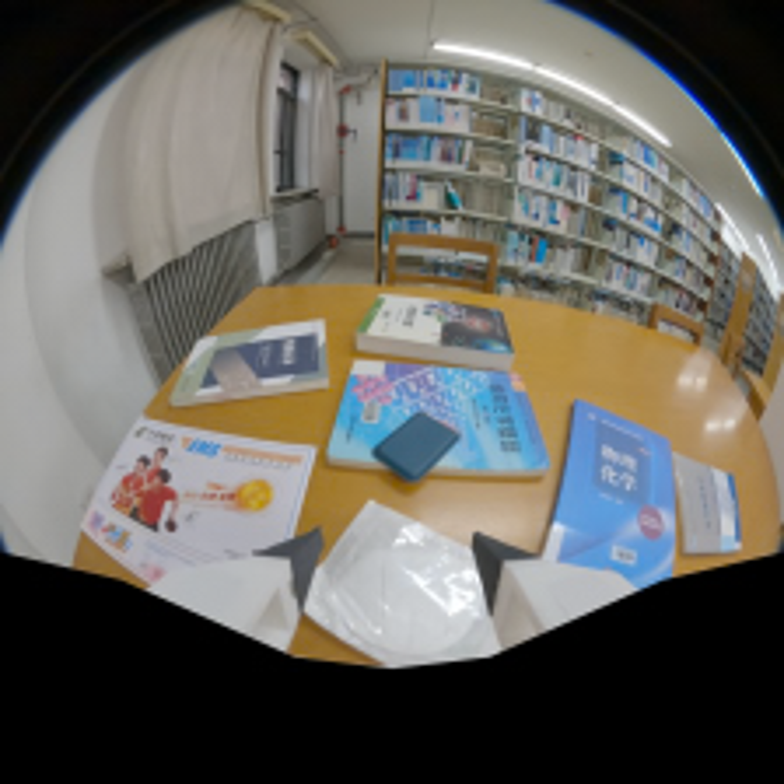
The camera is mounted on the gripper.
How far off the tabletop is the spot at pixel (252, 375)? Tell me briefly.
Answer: Its height is 1.6 cm.
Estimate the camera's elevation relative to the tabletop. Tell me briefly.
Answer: The camera is at 28.3 cm.
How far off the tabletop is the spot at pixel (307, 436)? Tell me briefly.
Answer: Its height is 0.0 cm.
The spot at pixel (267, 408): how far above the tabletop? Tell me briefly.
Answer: It's 0.0 cm up.
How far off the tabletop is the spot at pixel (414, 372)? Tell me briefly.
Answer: Its height is 1.5 cm.
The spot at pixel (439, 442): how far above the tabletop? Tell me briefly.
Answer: Its height is 2.0 cm.
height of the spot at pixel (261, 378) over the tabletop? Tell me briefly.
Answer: Its height is 1.5 cm.
